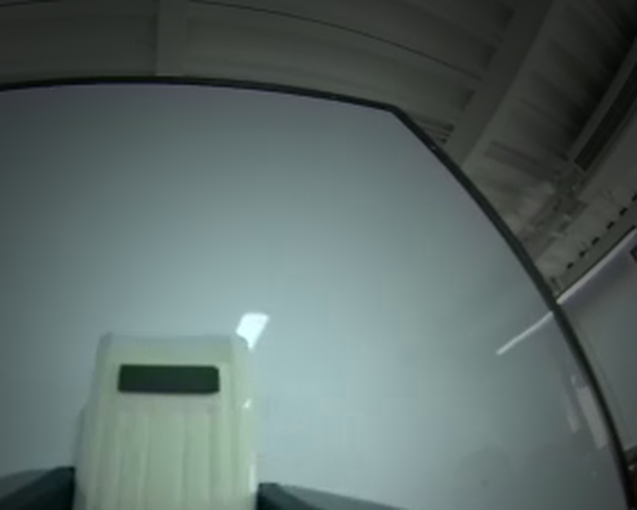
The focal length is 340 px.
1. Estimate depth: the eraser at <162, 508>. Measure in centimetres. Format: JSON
{"estimate_cm": 6.4}
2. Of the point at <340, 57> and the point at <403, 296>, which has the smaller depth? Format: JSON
{"estimate": "point at <403, 296>"}
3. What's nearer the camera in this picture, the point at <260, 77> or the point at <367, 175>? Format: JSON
{"estimate": "point at <367, 175>"}
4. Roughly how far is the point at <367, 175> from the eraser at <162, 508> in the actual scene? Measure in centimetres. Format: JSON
{"estimate_cm": 29.2}
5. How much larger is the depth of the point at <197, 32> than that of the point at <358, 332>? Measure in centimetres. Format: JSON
{"estimate_cm": 111.5}
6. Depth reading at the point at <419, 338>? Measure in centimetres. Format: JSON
{"estimate_cm": 20.2}
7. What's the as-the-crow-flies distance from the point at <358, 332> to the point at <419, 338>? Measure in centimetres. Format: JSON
{"estimate_cm": 4.0}
